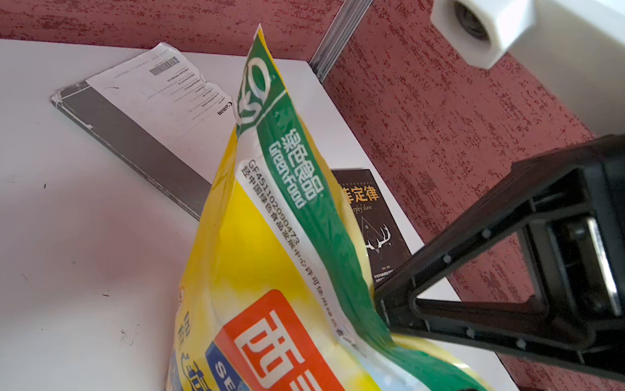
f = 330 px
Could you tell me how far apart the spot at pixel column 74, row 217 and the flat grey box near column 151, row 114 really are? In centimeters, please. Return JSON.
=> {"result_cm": 15.2}
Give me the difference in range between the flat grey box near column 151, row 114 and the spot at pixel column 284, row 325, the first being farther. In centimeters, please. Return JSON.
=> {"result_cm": 28.1}
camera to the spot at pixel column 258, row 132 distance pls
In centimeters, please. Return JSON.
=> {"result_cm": 14.6}
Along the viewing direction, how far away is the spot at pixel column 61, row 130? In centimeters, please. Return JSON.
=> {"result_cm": 35.9}
